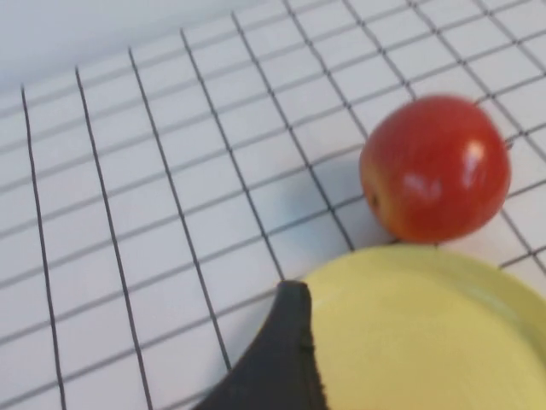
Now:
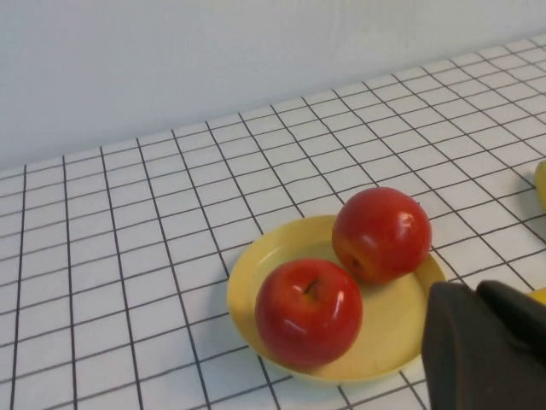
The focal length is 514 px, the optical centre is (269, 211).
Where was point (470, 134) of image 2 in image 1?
out of view
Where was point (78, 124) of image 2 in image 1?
out of view
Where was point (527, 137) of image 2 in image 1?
out of view
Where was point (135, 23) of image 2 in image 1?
out of view
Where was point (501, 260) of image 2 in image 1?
out of view
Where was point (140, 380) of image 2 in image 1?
out of view
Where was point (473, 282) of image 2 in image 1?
out of view
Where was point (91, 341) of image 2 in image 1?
out of view
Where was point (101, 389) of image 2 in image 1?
out of view
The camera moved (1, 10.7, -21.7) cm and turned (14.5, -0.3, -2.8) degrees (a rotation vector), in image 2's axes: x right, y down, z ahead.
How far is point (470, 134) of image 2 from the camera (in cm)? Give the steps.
In image 1: out of view, so can't triangulate
Estimated depth ≈ 59.7 cm
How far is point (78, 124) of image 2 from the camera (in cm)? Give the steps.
In image 1: out of view, so can't triangulate
Estimated depth ≈ 67.8 cm
